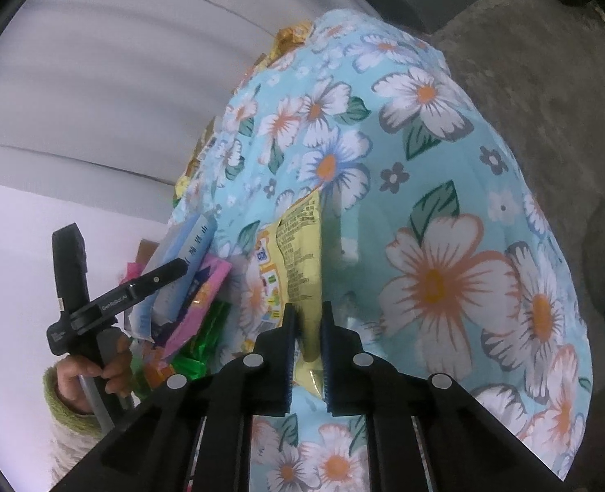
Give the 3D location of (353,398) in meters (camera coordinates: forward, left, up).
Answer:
(0.065, -0.015, -0.046)

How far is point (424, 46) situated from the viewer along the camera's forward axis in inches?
9.95

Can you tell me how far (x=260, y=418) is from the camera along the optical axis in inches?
6.09

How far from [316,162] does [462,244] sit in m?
0.108

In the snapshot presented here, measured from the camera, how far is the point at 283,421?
140 millimetres

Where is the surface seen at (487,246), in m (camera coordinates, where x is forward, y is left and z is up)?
(0.084, -0.076, 0.000)

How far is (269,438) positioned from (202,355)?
9.7 cm

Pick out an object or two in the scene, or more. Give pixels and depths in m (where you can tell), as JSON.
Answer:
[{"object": "concrete floor", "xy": [551, 71]}, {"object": "flowered tablecloth", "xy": [448, 235], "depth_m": 0.096}, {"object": "yellow snack packet", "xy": [299, 247], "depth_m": 0.135}]

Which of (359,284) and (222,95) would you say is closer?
(359,284)

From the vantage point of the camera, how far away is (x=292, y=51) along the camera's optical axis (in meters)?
0.227

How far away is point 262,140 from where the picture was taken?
0.228 metres

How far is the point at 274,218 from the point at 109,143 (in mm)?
1158

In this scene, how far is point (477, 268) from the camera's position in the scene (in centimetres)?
8.5

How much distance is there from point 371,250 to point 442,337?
0.055m

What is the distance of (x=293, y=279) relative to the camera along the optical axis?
135 millimetres

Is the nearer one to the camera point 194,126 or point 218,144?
point 218,144

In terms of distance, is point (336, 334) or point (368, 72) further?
point (368, 72)

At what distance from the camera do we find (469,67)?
486mm
